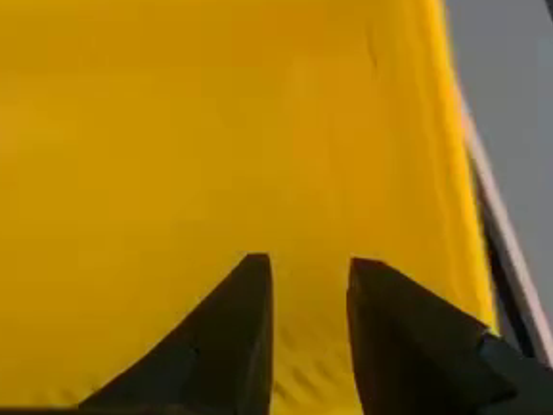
Input: Roughly how much farther back than the point at (425, 360) is the point at (282, 117)? (Unit: cm) Return JSON.
Output: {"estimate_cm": 13.4}
Input: From the camera, how far is the point at (134, 115)? (Unit: cm) Return JSON.
Output: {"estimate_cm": 19.5}
Input: How much distance separates the camera from the yellow basket at (90, 150)? (Unit: cm) Return JSON.
Output: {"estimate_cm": 19.2}
